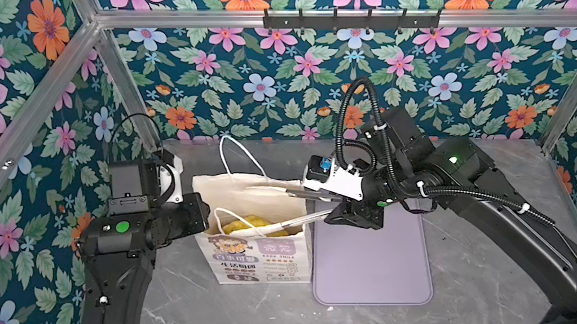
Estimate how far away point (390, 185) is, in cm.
58.7
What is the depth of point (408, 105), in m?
1.175
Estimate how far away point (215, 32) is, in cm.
99.3
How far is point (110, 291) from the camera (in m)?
0.455
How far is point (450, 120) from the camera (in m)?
1.213
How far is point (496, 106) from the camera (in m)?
1.157
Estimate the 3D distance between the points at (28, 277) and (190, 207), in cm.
39.6
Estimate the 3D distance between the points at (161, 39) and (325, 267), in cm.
68.2
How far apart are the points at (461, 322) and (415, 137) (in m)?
0.526
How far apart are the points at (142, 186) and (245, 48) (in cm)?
56.8
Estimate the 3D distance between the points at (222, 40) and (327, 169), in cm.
59.0
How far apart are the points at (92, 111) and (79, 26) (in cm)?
19.2
